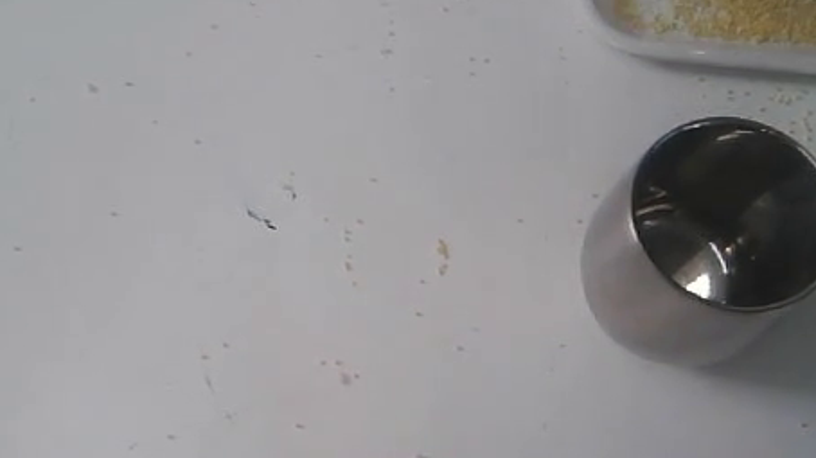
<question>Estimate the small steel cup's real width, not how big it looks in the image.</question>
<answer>Maybe 88 millimeters.</answer>
